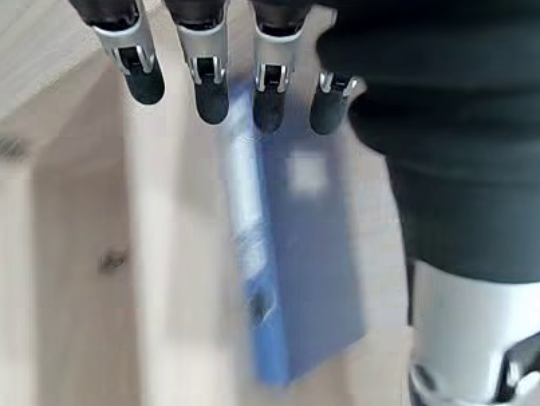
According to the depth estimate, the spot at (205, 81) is 6.3in from the camera.
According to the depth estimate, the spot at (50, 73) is 15.2in from the camera.
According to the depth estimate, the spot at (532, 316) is 2.9in from the camera.
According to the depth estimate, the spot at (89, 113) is 17.7in from the camera.
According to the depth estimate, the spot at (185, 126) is 15.1in from the camera.
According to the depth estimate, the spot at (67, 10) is 12.8in from the camera.
